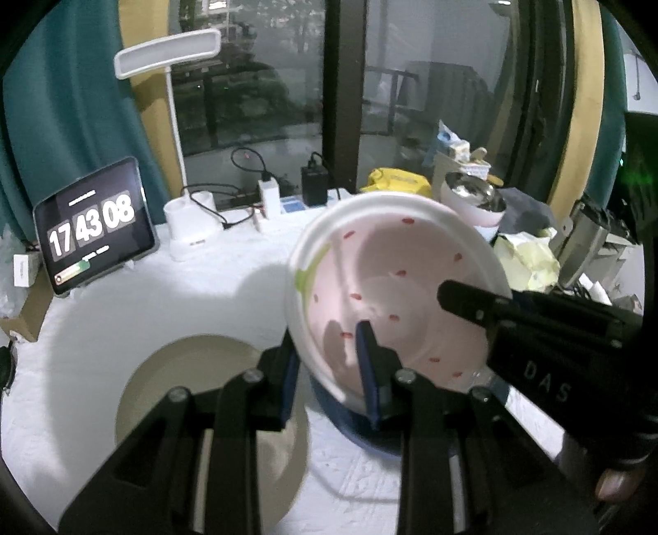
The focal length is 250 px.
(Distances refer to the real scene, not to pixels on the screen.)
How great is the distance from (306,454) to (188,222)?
376 mm

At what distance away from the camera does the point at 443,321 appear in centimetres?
15.0

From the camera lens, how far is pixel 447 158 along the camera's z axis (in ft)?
1.476

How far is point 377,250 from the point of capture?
15.9 cm

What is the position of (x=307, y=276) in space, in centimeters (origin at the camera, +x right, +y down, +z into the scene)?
(-0.9, 0.5, 12.2)

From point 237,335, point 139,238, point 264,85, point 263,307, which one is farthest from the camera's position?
point 264,85

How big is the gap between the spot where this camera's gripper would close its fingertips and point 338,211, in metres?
0.065

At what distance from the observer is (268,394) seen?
0.074 metres

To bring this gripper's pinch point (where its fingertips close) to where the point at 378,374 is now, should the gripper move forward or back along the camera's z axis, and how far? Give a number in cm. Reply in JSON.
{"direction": "back", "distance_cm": 4.9}

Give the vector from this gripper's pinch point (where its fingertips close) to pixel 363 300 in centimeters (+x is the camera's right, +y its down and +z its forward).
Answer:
(2.4, -1.2, 3.1)

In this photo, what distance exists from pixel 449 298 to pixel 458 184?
327mm

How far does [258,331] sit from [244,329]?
1.7cm

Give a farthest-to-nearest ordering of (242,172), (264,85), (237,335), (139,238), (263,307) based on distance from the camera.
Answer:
1. (242,172)
2. (264,85)
3. (139,238)
4. (263,307)
5. (237,335)

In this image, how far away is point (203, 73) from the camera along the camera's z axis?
0.371 metres

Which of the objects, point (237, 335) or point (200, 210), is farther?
point (200, 210)

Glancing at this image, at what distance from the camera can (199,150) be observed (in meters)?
0.491

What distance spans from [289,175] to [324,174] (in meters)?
0.247

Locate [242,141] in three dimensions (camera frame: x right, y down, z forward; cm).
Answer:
(-20.0, -29.2, 52.1)

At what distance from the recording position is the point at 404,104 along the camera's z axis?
0.561 meters

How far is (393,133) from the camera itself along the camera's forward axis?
0.618 meters

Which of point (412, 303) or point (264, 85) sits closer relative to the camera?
point (412, 303)

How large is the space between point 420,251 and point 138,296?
0.375 m

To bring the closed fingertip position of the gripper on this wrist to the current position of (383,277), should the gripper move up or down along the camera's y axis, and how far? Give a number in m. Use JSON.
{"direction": "up", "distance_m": 0.027}

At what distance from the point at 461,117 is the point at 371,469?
0.919m

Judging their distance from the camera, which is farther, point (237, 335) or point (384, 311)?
point (237, 335)

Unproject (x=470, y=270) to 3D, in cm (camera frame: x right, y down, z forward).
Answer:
(8.9, 0.3, 13.9)

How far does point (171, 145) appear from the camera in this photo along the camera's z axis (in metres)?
0.332
